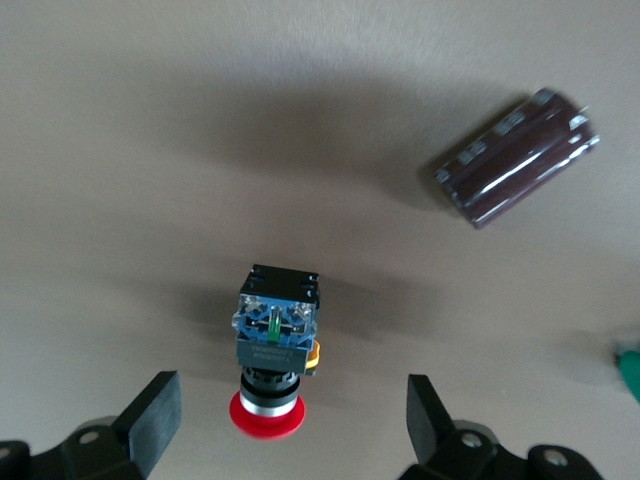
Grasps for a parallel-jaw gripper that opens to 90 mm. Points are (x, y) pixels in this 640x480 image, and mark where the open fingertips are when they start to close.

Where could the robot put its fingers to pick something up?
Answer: [[222, 334], [340, 352]]

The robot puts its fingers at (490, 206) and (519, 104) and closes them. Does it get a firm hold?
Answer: No

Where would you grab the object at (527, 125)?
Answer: [[468, 105], [534, 203]]

